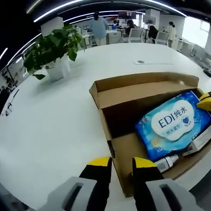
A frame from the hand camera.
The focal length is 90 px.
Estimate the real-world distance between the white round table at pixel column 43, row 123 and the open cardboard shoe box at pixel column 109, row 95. Looks like 27.3 centimeters.
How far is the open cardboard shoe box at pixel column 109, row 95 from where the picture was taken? Roughly 24.2 centimeters from the viewpoint.
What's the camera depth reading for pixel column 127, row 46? About 72.2 centimeters.
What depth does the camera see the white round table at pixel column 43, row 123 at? Maybe 29.5 centimeters.
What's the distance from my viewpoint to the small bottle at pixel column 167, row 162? It's 12.8 centimeters away.
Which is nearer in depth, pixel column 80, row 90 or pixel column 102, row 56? Pixel column 80, row 90 is nearer the lens.
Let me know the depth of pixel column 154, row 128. Maybe 16.7 centimeters.
